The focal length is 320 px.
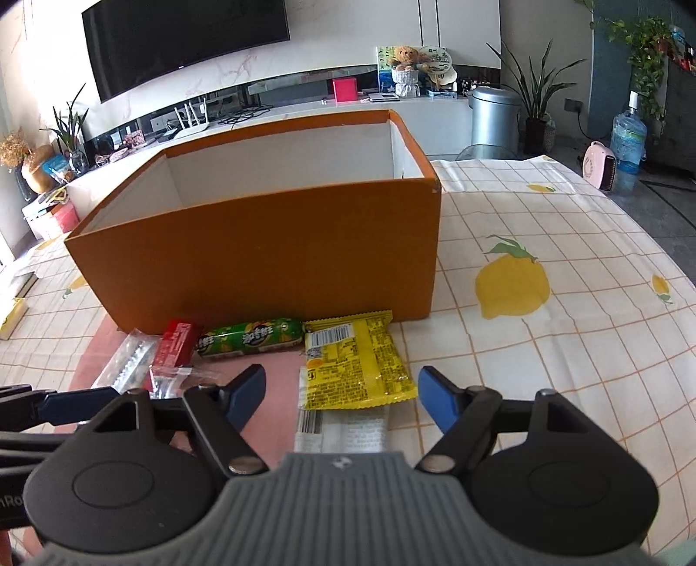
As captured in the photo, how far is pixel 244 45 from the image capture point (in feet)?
4.09

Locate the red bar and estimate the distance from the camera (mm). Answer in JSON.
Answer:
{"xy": [174, 344], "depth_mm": 217}

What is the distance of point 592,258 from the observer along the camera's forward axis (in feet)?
0.94

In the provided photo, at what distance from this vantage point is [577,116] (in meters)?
1.57

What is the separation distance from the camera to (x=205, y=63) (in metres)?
1.36

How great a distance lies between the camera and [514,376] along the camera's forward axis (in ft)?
0.67

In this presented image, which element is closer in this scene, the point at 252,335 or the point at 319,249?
the point at 319,249

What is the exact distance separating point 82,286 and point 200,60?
158.2 centimetres

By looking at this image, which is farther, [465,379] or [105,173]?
[105,173]

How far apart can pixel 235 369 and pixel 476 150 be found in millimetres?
1607

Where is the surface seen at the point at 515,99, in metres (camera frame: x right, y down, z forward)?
(0.791, -0.904, 1.176)

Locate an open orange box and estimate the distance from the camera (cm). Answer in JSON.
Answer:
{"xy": [261, 257], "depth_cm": 20.9}

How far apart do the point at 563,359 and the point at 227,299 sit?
26.0 cm

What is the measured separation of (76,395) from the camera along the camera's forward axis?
129 millimetres

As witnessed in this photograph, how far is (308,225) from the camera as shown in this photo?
0.637 ft

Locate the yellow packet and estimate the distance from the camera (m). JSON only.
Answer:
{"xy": [353, 362], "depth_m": 0.204}

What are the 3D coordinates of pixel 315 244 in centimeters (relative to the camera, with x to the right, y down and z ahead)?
(-1.9, -3.1, 20.3)

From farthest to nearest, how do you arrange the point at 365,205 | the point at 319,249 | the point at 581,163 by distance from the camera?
the point at 581,163
the point at 319,249
the point at 365,205

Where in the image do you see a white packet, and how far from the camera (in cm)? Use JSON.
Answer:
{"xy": [344, 429], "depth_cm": 18.2}

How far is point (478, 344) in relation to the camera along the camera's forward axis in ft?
0.75

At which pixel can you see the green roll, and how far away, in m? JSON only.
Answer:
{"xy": [250, 338], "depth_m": 0.232}

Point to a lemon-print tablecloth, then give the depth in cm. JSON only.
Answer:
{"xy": [544, 348], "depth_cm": 21.3}

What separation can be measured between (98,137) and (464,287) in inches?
95.83
